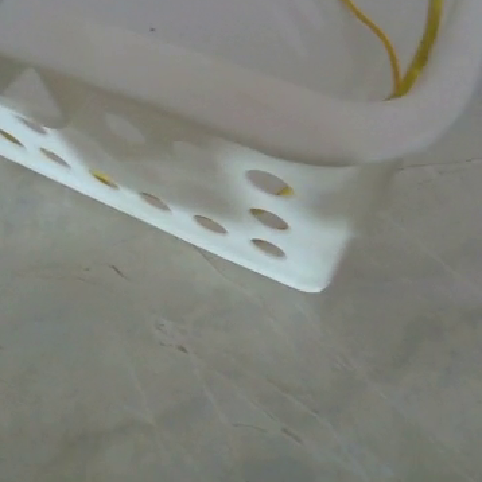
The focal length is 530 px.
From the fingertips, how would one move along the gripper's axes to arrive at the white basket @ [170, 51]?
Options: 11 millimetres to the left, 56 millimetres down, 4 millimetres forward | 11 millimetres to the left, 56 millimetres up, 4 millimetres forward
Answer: 11 millimetres to the left, 56 millimetres up, 4 millimetres forward
